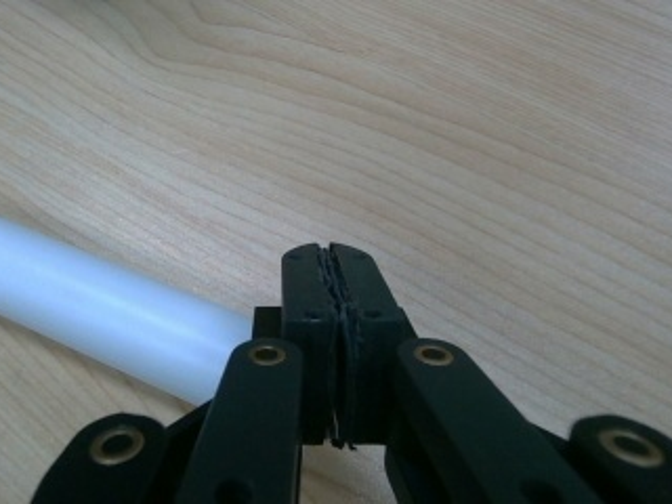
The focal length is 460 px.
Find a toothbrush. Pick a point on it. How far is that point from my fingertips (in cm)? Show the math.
Where the fingertips would meet: pixel (320, 278), depth ~ 11.2 cm
Toothbrush: pixel (141, 326), depth ~ 10.4 cm
Ahead = object depth - fingertip depth = 10.4 - 11.2 = -0.8 cm
Right of the fingertips ~ -4.2 cm
Down from the fingertips ~ 1.1 cm
Straight-line distance = sqrt(ahead**2 + right**2 + down**2) = sqrt((-0.8)**2 + (-4.2)**2 + 1.1**2) = 4.4 cm
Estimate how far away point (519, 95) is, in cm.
16.4
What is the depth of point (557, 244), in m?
0.139
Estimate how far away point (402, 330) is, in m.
0.077
